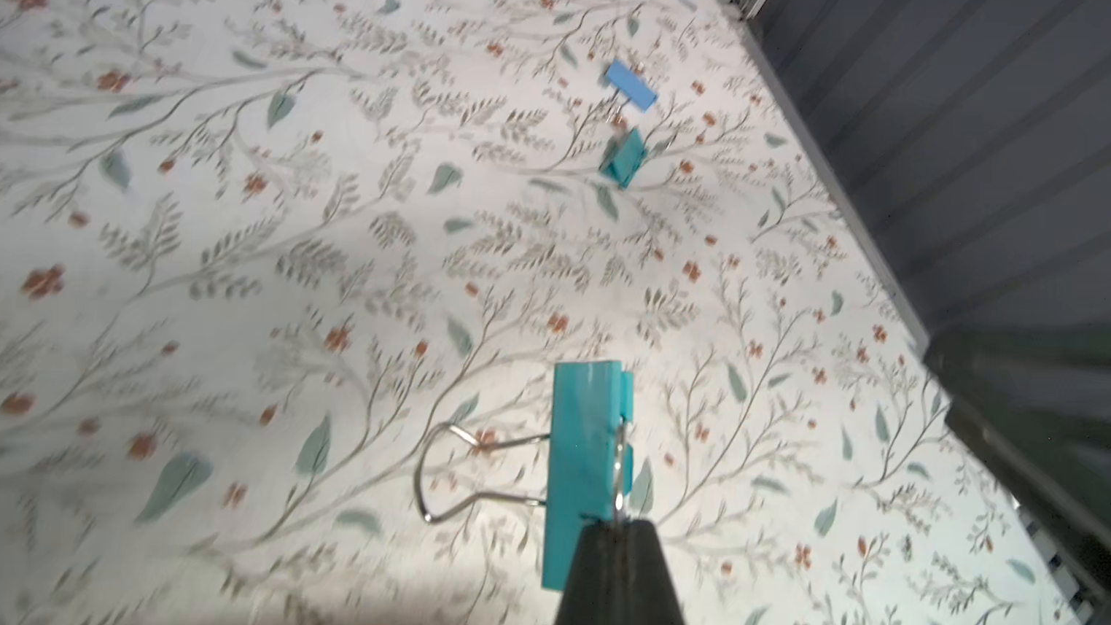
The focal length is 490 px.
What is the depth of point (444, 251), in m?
0.34
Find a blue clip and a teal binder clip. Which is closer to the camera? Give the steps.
Blue clip: pixel (622, 79), depth ~ 46.4 cm
Teal binder clip: pixel (593, 389), depth ~ 12.3 cm
Compare the depths: 12.3 < 46.4
Answer: teal binder clip
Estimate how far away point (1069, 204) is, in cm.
42.4
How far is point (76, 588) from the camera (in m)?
0.22
